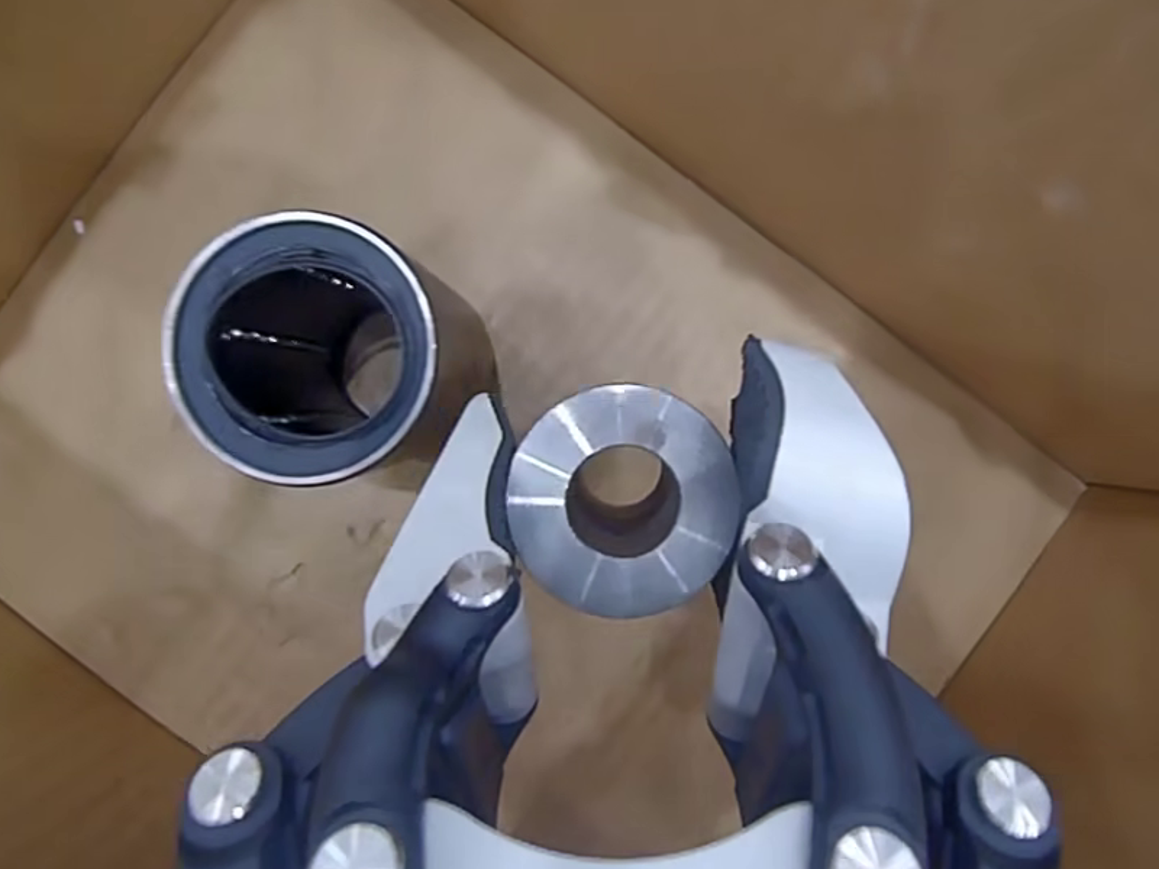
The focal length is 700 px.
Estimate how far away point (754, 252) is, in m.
0.198
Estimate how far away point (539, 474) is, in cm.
10.6
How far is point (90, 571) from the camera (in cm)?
18.8
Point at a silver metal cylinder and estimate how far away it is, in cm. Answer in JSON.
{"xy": [603, 549], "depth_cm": 10.5}
